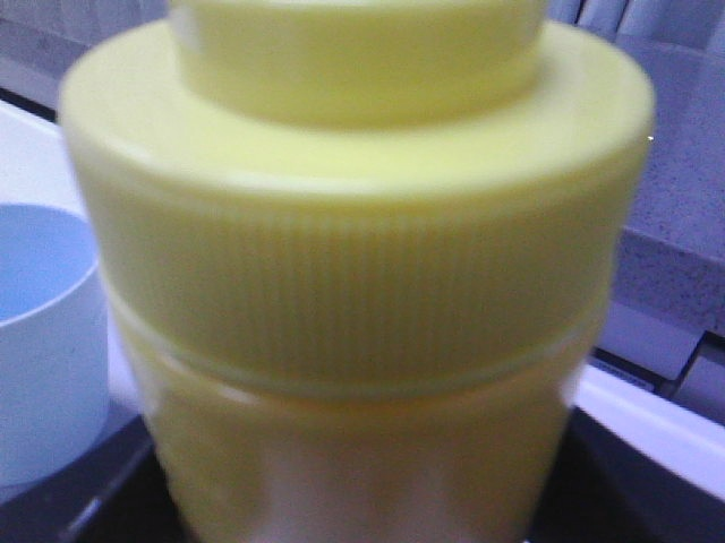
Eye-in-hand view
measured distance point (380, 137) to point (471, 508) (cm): 4.3
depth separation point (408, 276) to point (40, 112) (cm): 54.1
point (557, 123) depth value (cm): 6.3
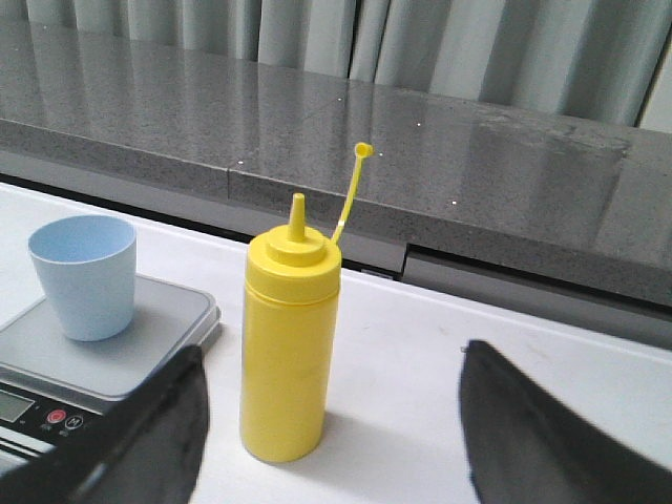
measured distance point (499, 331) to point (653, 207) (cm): 28.2
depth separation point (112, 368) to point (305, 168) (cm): 24.6
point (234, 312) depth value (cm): 53.0
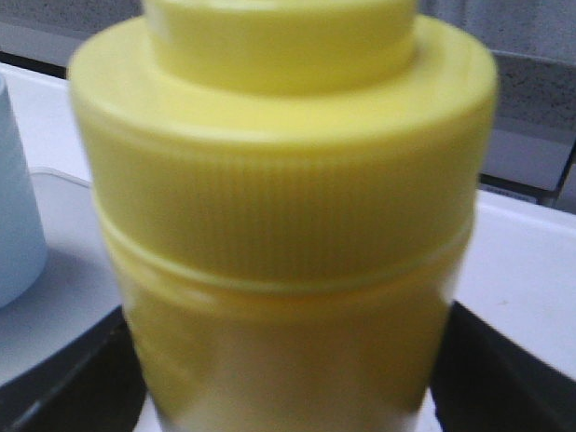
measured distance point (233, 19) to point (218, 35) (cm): 0.4
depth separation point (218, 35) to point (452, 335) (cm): 2.4
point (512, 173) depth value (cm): 31.9
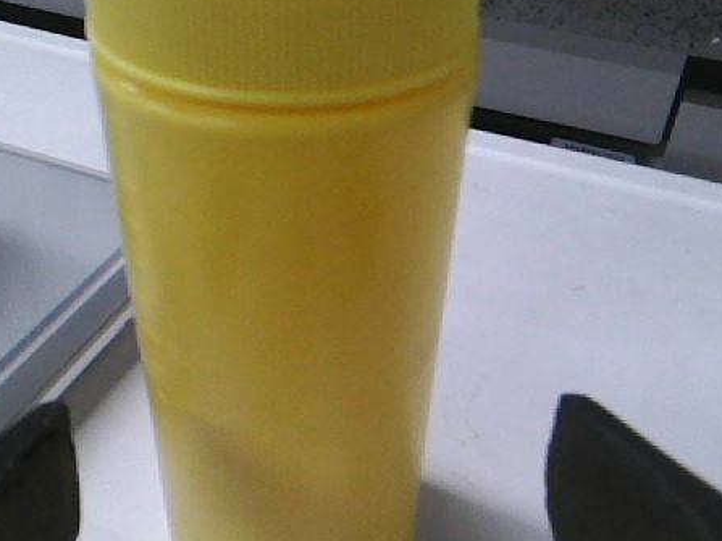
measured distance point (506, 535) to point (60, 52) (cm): 37.1
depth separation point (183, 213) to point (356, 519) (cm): 5.0
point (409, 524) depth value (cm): 19.3
